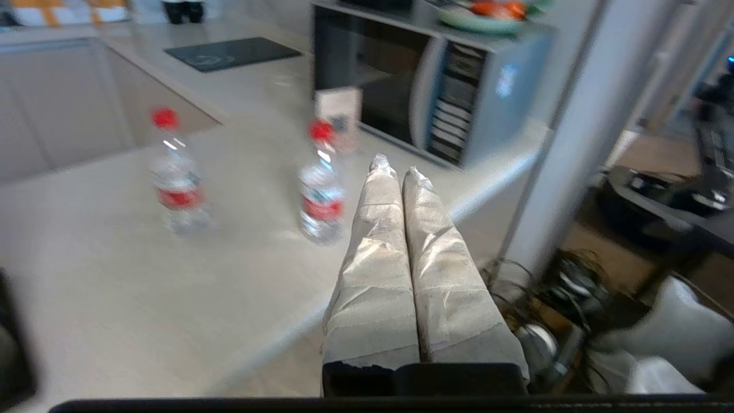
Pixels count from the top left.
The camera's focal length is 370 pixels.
The camera sees the surface at x=338, y=50 at a depth of 81.2 cm.
The distance from the camera to the surface at x=258, y=54 is 132.3 cm.
Of the surface at x=239, y=145 and the surface at x=54, y=243, the lower depth value goes to the surface at x=54, y=243.
In the real scene, the surface at x=506, y=57 and the surface at x=338, y=50 are separated by 35.8 cm, point to point.
When the surface at x=190, y=335 and the surface at x=218, y=249 are compared by distance to the camera, the closer is the surface at x=190, y=335.
From where the picture was taken, the surface at x=506, y=57 is about 65.5 cm away.
